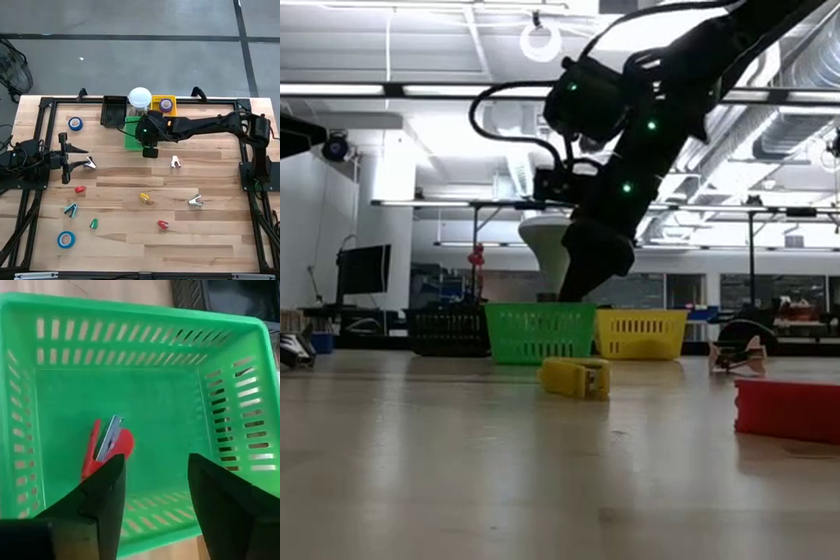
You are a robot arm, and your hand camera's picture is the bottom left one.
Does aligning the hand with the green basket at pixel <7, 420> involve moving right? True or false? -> False
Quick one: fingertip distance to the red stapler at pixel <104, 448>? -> roughly 4.7 cm
